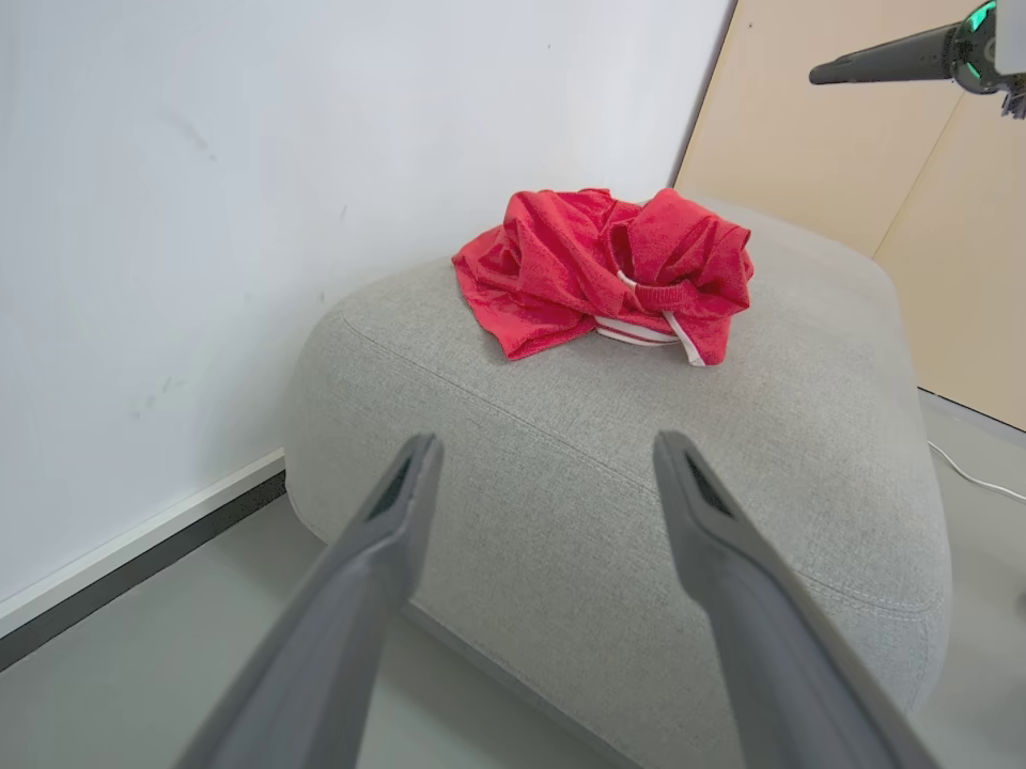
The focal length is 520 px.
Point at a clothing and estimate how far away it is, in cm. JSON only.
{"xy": [587, 267], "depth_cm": 40.2}
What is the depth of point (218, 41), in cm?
38.2
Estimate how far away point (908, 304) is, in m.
1.29
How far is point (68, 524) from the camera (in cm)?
44.8
